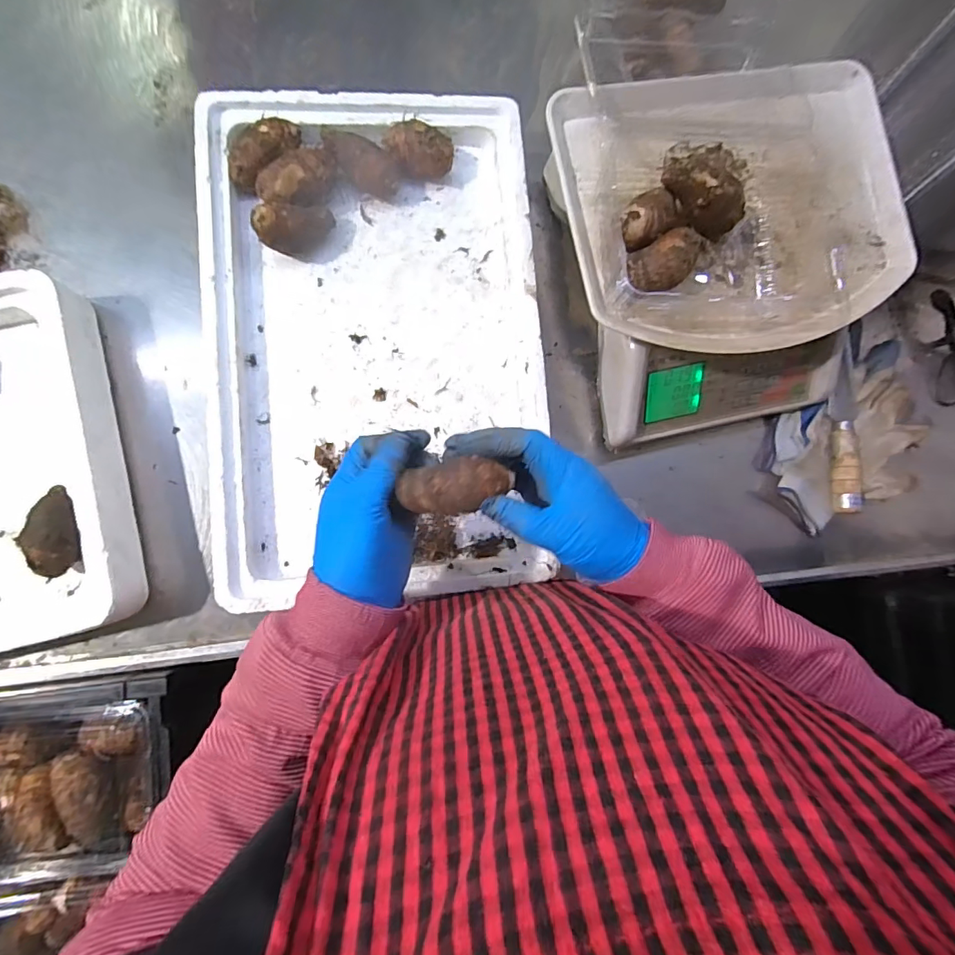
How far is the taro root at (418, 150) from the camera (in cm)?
46.5
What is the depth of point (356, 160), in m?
0.440
